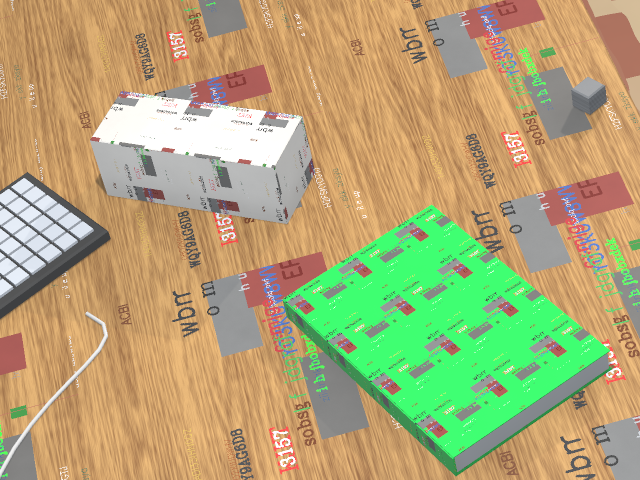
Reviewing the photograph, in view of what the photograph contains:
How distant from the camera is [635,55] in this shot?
3004 millimetres

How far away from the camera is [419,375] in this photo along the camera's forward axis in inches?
69.15

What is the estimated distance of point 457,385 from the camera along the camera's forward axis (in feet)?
5.714

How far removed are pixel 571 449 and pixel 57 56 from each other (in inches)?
29.98

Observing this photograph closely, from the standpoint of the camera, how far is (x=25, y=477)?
1.780 meters

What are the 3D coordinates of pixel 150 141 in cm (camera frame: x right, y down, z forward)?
(-15.7, -9.1, 194.8)

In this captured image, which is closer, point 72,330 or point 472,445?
point 472,445

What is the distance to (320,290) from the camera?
1.845m

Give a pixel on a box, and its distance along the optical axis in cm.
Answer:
[204,156], 192.0 cm

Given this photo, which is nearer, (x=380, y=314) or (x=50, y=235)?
(x=380, y=314)

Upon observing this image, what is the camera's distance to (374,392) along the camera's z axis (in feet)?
5.797

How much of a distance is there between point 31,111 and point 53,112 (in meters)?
0.024

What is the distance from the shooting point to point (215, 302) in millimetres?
1889

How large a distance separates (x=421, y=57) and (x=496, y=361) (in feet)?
1.429

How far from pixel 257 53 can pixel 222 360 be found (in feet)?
1.359

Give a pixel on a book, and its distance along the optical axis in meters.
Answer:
(446, 338), 1.781 meters

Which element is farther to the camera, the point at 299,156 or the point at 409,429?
the point at 299,156

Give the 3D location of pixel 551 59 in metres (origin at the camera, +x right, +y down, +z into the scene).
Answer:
(0.225, -0.176, 2.048)

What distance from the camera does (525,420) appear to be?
1725 mm
